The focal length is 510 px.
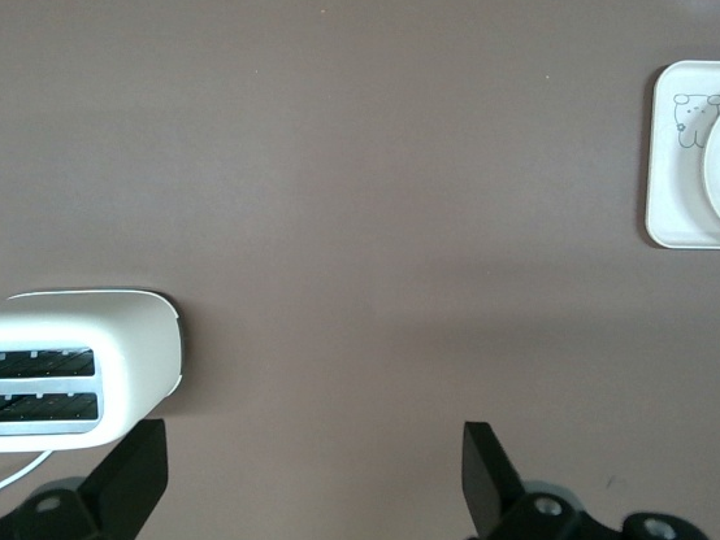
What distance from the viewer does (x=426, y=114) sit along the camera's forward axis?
1.956 ft

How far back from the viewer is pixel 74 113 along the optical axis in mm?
578

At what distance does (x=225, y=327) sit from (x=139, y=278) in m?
0.12

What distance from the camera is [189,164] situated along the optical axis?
0.59 meters

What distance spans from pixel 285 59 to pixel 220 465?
1.640 feet

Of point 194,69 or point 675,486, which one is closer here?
point 194,69

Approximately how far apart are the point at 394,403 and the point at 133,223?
1.259ft

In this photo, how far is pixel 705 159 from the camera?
1.987ft

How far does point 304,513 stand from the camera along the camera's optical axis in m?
0.63

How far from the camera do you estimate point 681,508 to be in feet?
2.13

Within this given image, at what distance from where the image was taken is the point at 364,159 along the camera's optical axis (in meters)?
0.60

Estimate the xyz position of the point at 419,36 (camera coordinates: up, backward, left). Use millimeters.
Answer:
(275, -588, -70)

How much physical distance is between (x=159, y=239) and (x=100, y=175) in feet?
0.33

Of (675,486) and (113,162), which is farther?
(675,486)

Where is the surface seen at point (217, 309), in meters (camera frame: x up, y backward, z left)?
(-0.048, -0.605, 0.172)

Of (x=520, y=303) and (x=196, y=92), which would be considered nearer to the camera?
(x=196, y=92)

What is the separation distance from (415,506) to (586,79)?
56.3cm

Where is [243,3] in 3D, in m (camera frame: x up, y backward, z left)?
(0.312, -0.576, 0.136)

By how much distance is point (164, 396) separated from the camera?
571 mm

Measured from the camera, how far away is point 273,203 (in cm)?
59.7

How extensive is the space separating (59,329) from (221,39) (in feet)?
1.20
